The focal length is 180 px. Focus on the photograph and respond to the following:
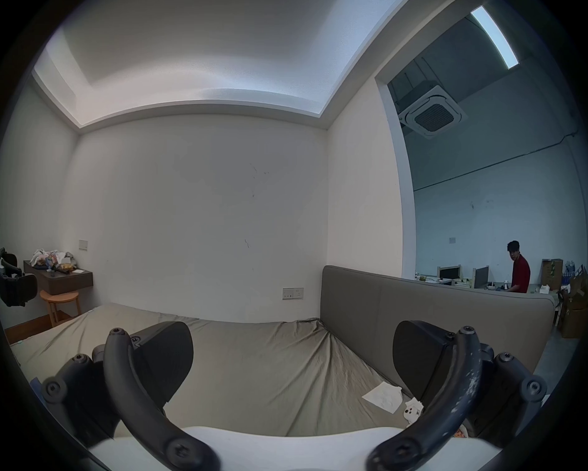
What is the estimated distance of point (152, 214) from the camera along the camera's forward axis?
1.16 m

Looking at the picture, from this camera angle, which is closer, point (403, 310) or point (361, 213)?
point (403, 310)

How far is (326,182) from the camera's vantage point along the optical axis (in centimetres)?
158.4

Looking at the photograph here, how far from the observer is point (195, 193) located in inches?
50.19

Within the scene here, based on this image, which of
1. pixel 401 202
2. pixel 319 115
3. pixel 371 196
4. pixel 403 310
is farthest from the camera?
pixel 319 115

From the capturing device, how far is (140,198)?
1.13m

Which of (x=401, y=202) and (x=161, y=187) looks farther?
(x=161, y=187)

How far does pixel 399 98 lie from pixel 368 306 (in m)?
3.47

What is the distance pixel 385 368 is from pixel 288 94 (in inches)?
90.75

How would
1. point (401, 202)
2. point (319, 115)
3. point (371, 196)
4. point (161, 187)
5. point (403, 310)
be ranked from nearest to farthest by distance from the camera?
point (403, 310), point (401, 202), point (371, 196), point (161, 187), point (319, 115)

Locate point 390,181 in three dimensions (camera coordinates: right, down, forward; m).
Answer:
(0.507, -0.284, 0.819)

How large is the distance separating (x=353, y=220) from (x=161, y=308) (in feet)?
5.44

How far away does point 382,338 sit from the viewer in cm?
67.0

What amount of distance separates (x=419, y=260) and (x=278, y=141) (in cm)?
527.9

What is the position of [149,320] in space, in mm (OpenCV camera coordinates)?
(-1086, 637, 935)

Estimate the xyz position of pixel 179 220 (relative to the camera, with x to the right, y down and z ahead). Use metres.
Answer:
(-0.912, -0.119, 1.228)

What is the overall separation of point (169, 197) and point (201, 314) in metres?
0.99

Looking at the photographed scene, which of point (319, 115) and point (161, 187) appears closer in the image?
point (161, 187)

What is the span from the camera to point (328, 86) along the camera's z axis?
1.33m

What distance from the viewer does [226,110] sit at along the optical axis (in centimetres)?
132.4

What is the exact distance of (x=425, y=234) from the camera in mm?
4412

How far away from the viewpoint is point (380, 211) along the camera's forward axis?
35.34 inches

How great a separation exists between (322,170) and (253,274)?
1110 mm
